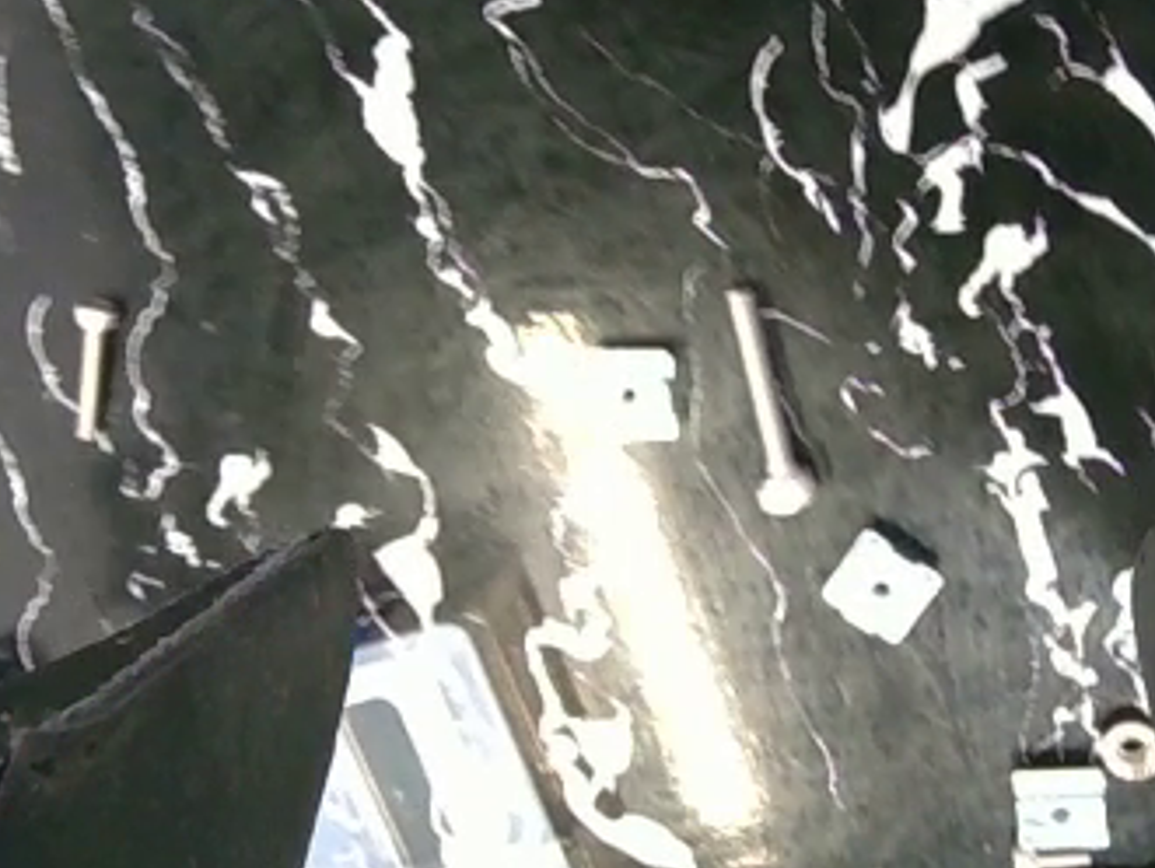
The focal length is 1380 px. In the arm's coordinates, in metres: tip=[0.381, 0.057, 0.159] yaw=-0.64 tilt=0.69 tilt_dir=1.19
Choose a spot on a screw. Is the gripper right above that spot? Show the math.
Screw: pixel (785, 491)
Spot straight below the gripper: (894, 333)
Gap right in the picture ≈ -0.022 m
Gap up in the picture ≈ -0.034 m
Picture right, in the arm's axes = (cos(yaw), sin(yaw)) = (cos(-0.64), sin(-0.64)) = (0.802, -0.597)
Picture up, in the arm's axes = (-sin(yaw), cos(yaw)) = (0.597, 0.802)
Move = gap right · picture right + gap up · picture up = -0.022 · (0.802, -0.597) + (-0.034) · (0.597, 0.802) = (-0.038, -0.014) m
Goal = tip + move = (0.381, 0.057) + (-0.038, -0.014) = (0.343, 0.043) m
Length of the move = √((-0.038)² + (-0.014)²) = 0.040 m
Lined up (within 0.02 m)? 0.040 ≥ 0.02, so no
